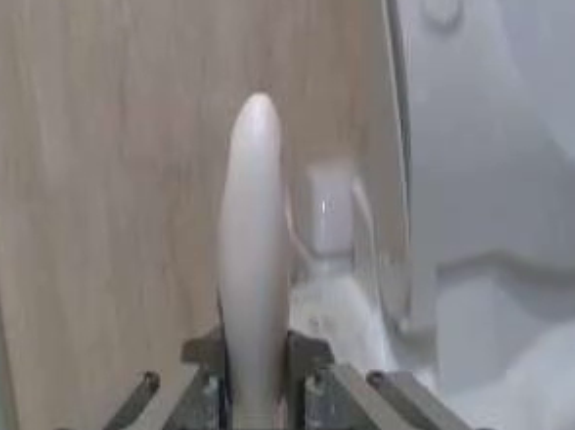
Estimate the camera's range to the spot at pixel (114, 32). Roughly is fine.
~80 cm
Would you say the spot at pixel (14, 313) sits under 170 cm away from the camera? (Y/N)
Y
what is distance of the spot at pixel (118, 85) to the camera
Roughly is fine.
~81 cm
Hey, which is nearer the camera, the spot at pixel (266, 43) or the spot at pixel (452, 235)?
The spot at pixel (452, 235)
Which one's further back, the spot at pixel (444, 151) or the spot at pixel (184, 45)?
The spot at pixel (184, 45)
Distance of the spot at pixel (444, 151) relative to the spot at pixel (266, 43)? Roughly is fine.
~41 cm
